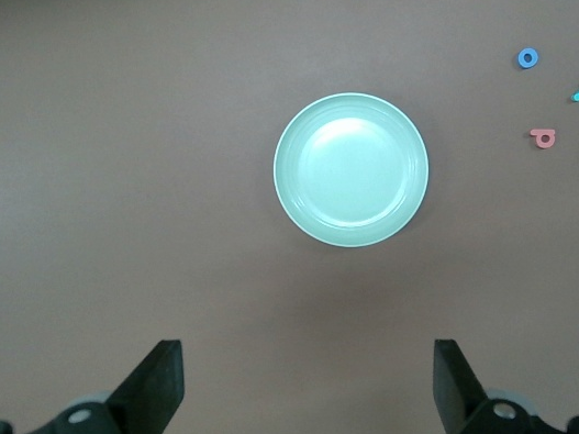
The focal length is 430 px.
Wrist image vertical direction from the gripper's centerline for the empty green plate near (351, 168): Up
the empty green plate horizontal side vs hand: Right
forward fingertip travel left to the empty green plate: 40.4 centimetres
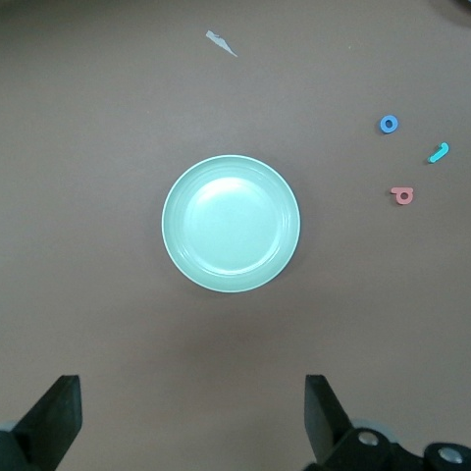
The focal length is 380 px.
Wrist image vertical direction from the gripper's centerline for the green plate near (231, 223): Up
the green plate horizontal side vs hand: Right
forward fingertip travel left to the green plate: 40.3 centimetres
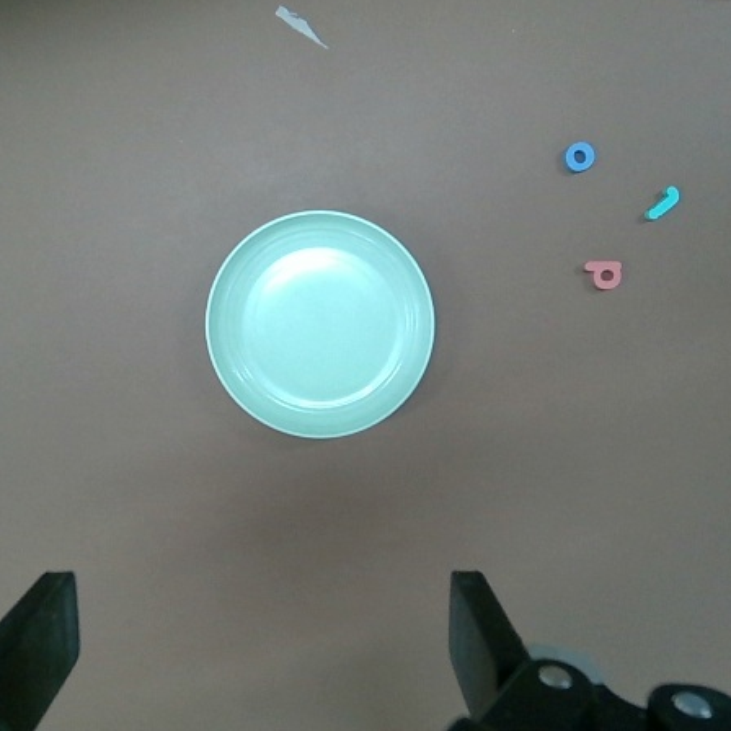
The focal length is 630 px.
Wrist image vertical direction from the gripper's centerline for the green plate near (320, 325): Up
the green plate horizontal side vs hand: Right
forward fingertip travel left to the green plate: 40.6 centimetres
